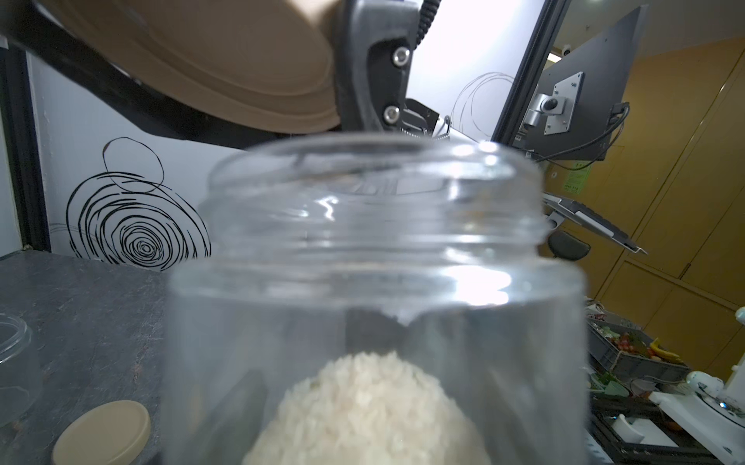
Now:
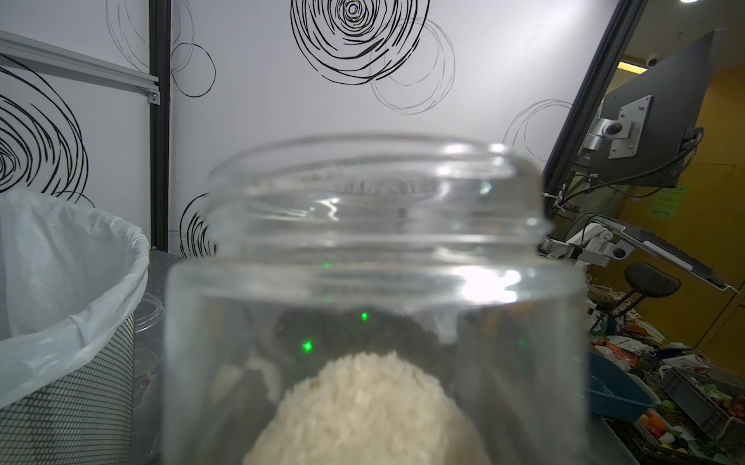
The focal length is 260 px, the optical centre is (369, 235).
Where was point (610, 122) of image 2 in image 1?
[547, 98]
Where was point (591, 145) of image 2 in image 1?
[531, 121]
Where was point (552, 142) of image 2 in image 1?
[496, 117]
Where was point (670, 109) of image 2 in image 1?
[599, 86]
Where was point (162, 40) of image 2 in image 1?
out of view
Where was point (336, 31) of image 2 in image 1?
out of view
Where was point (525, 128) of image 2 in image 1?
[471, 102]
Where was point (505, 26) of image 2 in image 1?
out of view
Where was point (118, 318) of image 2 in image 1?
out of view
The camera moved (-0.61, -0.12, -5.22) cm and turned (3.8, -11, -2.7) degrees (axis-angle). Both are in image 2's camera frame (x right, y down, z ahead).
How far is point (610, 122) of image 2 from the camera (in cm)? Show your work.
In image 1: (547, 98)
Lens distortion: small, but non-square pixels can throw off triangulation
Estimated depth ≈ 57.5 cm
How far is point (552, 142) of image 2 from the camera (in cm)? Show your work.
In image 1: (496, 117)
Lens distortion: small
Without the rotation = (496, 117) rotated by (-3.8, 11, 2.7) degrees = (566, 132)
Disparity in x = 566 − 552 = 14 px
Pixels from centre = 566 − 369 = 197 px
Depth = (focal length × move right − pixels from centre × move ahead) / disparity = (260 × (-0.61) − 197 × (-5.22)) / 14 = (-158.6 − (-1028.34)) / 14 = 869.74 / 14 = 62.1 cm
